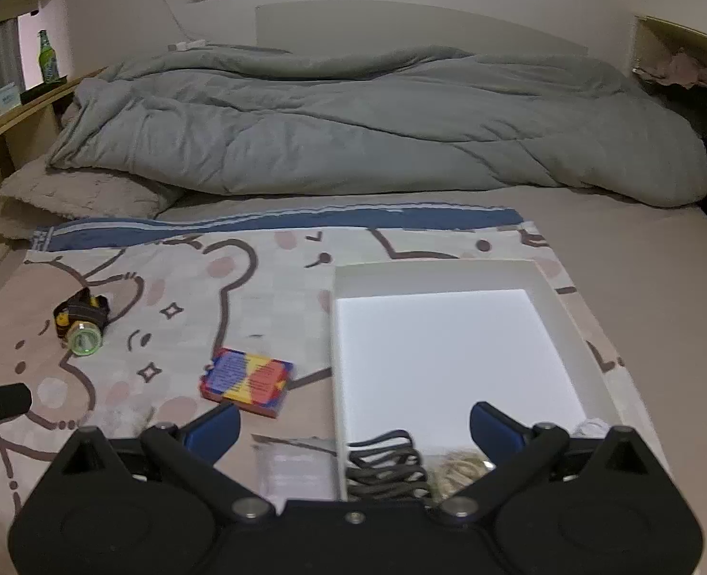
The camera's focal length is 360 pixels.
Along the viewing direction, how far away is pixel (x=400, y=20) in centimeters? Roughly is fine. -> 89 cm
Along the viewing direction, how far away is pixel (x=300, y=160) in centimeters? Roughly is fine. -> 65 cm
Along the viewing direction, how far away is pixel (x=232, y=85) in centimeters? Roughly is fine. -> 72 cm
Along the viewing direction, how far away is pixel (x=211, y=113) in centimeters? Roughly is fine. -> 66 cm
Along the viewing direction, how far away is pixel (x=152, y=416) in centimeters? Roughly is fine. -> 32 cm
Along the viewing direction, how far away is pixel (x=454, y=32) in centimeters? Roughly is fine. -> 91 cm
